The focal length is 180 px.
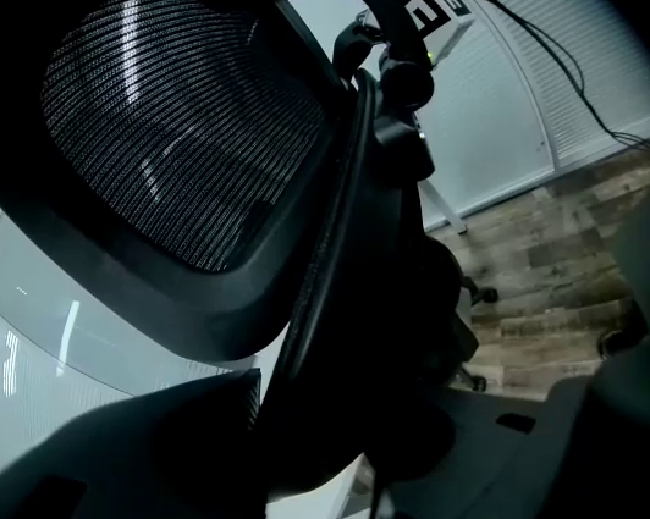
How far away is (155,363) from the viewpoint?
1.544 ft

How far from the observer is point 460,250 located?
3.174ft

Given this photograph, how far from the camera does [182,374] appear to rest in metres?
0.519

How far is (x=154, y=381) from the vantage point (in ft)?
1.452

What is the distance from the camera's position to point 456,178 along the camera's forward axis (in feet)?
2.754

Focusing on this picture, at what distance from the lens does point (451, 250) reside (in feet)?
3.314

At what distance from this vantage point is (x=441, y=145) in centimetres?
71.8
